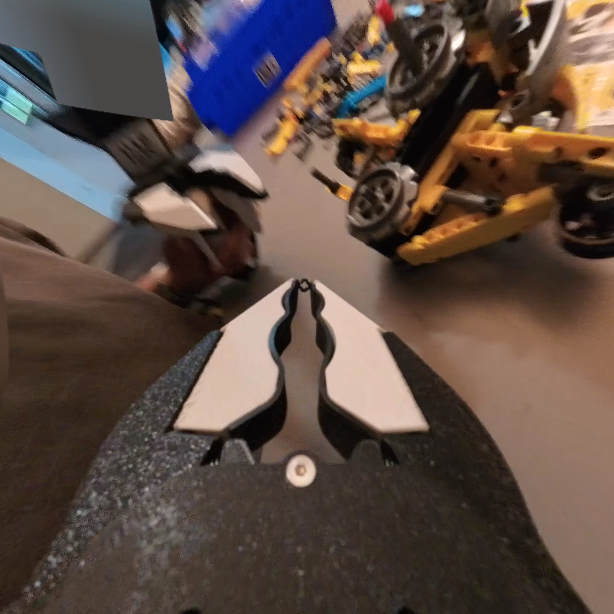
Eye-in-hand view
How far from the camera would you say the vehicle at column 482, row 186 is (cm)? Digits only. 15.7
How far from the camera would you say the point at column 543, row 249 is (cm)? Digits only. 15.8
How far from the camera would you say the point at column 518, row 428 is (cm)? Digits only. 13.5
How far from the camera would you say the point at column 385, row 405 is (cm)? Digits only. 6.9
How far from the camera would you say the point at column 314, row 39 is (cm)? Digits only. 44.2
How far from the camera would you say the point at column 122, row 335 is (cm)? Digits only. 19.0
